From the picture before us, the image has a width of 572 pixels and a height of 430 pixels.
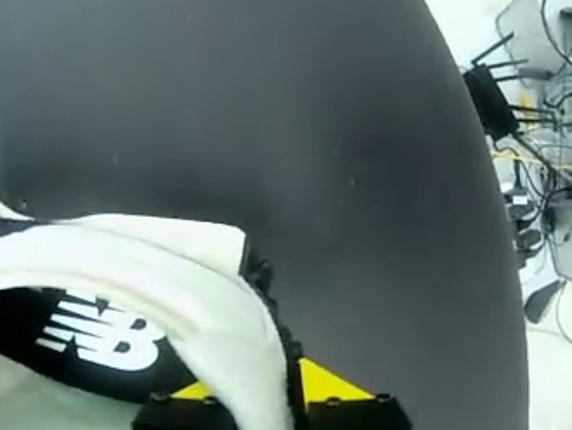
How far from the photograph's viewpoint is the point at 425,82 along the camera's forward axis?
22.6 cm

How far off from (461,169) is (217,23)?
0.649 feet

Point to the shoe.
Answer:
[59, 333]

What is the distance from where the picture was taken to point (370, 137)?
231mm

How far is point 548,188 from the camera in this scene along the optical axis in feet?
2.632

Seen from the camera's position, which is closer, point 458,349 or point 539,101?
point 458,349

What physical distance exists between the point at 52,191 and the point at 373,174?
0.796 ft

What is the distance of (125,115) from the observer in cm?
24.1

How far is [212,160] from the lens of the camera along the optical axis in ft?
0.783

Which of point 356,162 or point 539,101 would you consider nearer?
point 356,162

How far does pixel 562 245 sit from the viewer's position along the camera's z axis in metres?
0.759

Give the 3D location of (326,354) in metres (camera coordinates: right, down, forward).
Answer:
(0.029, 0.097, 0.241)

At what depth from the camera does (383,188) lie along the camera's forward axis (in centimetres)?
23.2

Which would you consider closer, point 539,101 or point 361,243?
point 361,243

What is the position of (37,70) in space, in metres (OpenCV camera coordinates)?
(-0.213, -0.130, 0.245)

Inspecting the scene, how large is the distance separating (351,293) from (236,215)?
92mm

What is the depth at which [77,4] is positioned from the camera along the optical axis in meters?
0.240

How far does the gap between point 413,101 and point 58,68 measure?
278 mm
